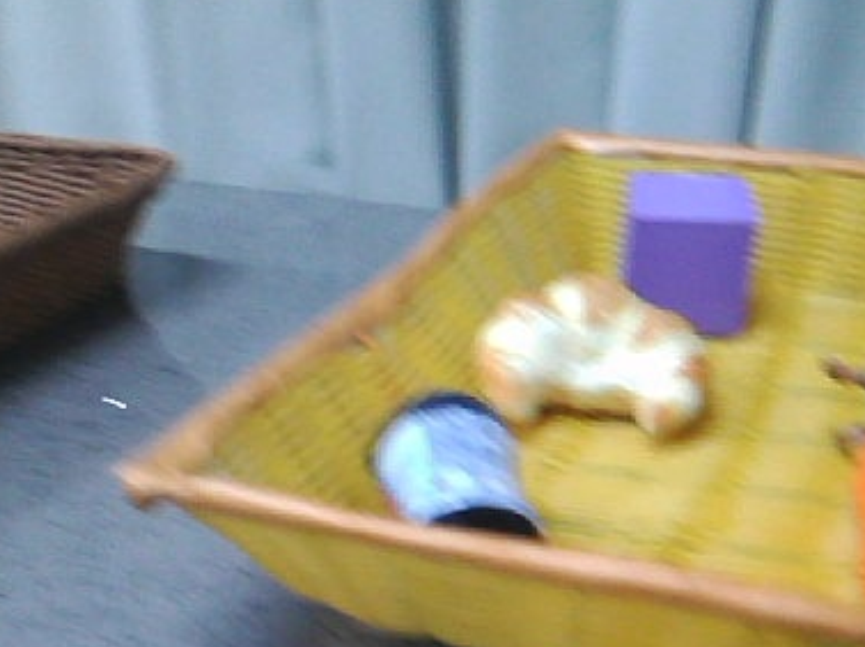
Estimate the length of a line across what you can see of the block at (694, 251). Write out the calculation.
Physical span ~ 5.8 cm
Edge pixels: (625, 247), (751, 256)
Span in pixels = sqrt((751 - 625)**2 + (256 - 247)**2) = 126 px
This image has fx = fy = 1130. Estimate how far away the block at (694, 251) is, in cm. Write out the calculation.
Distance = focal length * physical span / span in pixels = 1130 * 5.8 / 126 = 52.0 cm
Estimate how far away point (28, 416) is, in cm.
48.7
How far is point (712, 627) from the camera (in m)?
0.286
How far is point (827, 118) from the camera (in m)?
0.701
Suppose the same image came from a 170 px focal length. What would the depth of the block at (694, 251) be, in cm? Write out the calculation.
Distance = focal length * physical span / span in pixels = 170 * 5.8 / 126 = 7.8 cm
